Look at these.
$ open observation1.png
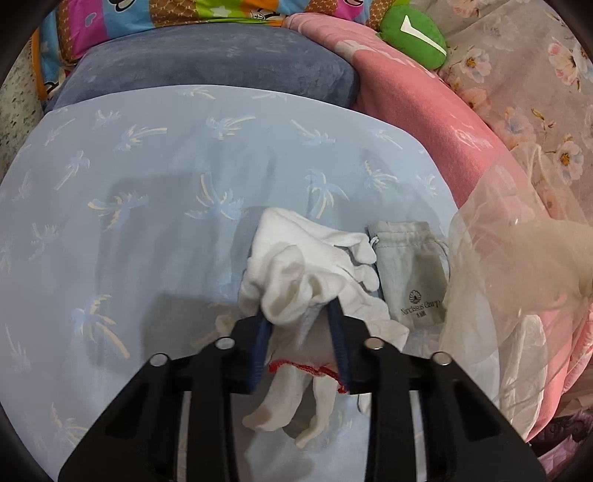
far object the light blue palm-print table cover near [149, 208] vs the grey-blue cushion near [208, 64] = grey-blue cushion
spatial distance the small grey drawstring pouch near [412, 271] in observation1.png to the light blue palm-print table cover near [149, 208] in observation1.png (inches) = 8.4
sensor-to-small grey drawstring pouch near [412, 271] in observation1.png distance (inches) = 7.0
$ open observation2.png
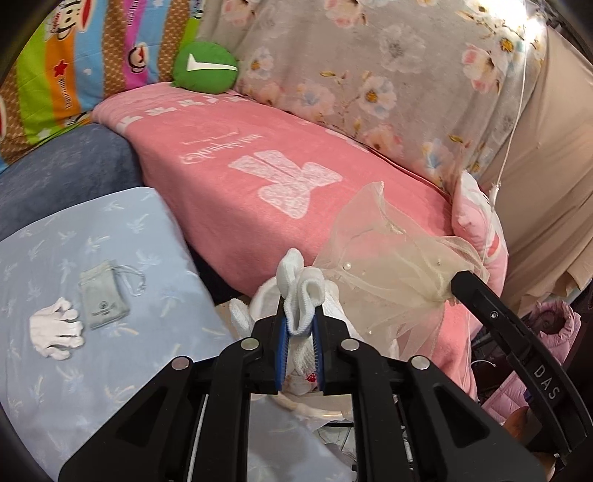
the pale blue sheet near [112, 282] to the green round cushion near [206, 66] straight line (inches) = 42.3
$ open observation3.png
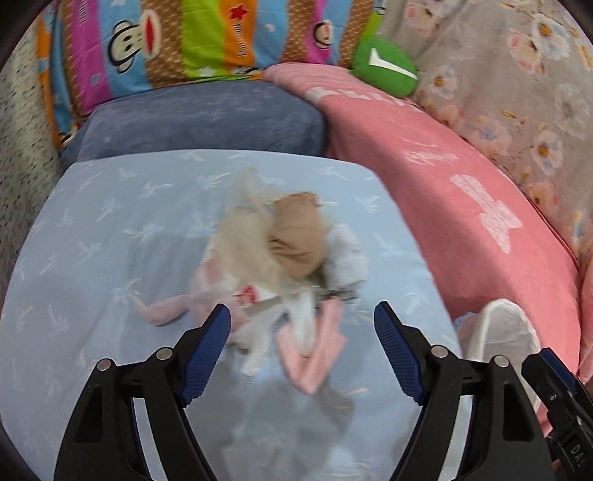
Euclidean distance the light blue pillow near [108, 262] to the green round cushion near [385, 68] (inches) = 48.4
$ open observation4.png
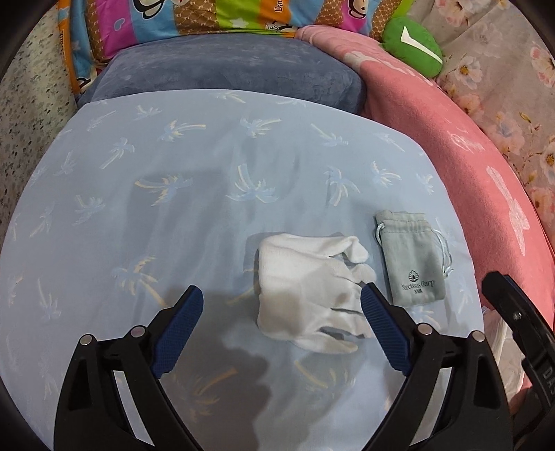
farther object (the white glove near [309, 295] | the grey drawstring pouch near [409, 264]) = grey drawstring pouch
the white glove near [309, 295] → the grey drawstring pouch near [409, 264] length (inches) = 4.9
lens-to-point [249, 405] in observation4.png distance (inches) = 4.1
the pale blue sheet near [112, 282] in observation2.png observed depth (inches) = 10.0
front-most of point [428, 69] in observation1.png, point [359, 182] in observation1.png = point [359, 182] in observation1.png
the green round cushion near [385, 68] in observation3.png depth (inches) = 32.7
